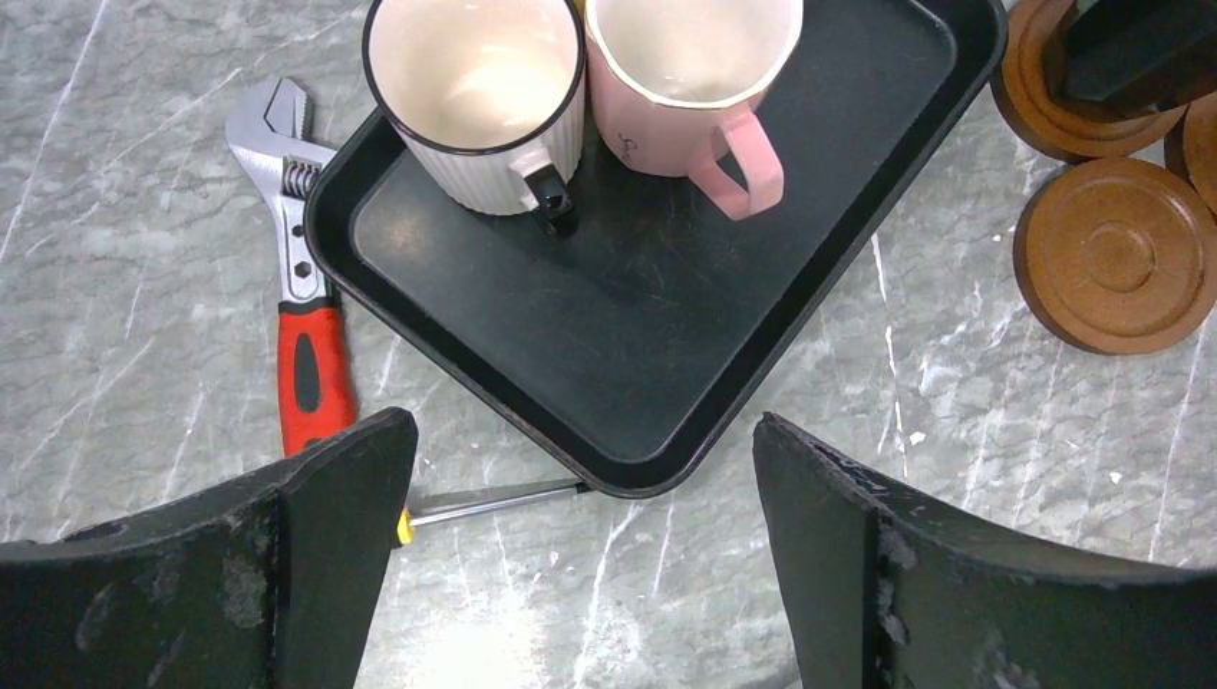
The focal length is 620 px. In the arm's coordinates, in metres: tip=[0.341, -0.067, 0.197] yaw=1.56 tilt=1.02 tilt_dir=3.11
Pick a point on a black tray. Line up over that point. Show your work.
Black tray: at (614, 333)
Where the gripper would land: (582, 426)
Offset right in the picture ~ 0.016 m
Offset up in the picture ~ 0.050 m
Picture right, in the arm's axes = (cos(yaw), sin(yaw)) = (cos(1.56), sin(1.56)) = (0.011, 1.000)
Picture up, in the arm's axes = (-sin(yaw), cos(yaw)) = (-1.000, 0.011)
Move = offset right * picture right + offset up * picture up = 0.016 * (0.011, 1.000) + 0.050 * (-1.000, 0.011) = (-0.050, 0.017) m
New position = tip + move = (0.341, -0.067) + (-0.050, 0.017) = (0.291, -0.050) m
Length of the move = sqrt((-0.050)**2 + 0.017**2) = 0.053 m
Already lined up (within 0.02 m)? 0.053 >= 0.02, so no
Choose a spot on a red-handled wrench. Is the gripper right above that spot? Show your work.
Red-handled wrench: at (284, 161)
Where the gripper would land: (582, 426)
Offset right in the picture ~ -0.159 m
Offset up in the picture ~ 0.135 m
Picture right, in the arm's axes = (cos(yaw), sin(yaw)) = (cos(1.56), sin(1.56)) = (0.011, 1.000)
Picture up, in the arm's axes = (-sin(yaw), cos(yaw)) = (-1.000, 0.011)
Move = offset right * picture right + offset up * picture up = -0.159 * (0.011, 1.000) + 0.135 * (-1.000, 0.011) = (-0.137, -0.158) m
New position = tip + move = (0.341, -0.067) + (-0.137, -0.158) = (0.204, -0.225) m
Length of the move = sqrt((-0.137)**2 + (-0.158)**2) = 0.209 m
Lined up (within 0.02 m)? 0.209 >= 0.02, so no
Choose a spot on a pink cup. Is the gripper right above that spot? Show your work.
Pink cup: at (686, 56)
Where the gripper would land: (582, 426)
Offset right in the picture ~ 0.041 m
Offset up in the picture ~ 0.159 m
Picture right, in the arm's axes = (cos(yaw), sin(yaw)) = (cos(1.56), sin(1.56)) = (0.011, 1.000)
Picture up, in the arm's axes = (-sin(yaw), cos(yaw)) = (-1.000, 0.011)
Move = offset right * picture right + offset up * picture up = 0.041 * (0.011, 1.000) + 0.159 * (-1.000, 0.011) = (-0.159, 0.043) m
New position = tip + move = (0.341, -0.067) + (-0.159, 0.043) = (0.182, -0.024) m
Length of the move = sqrt((-0.159)**2 + 0.043**2) = 0.165 m
Lined up (within 0.02 m)? 0.165 >= 0.02, so no
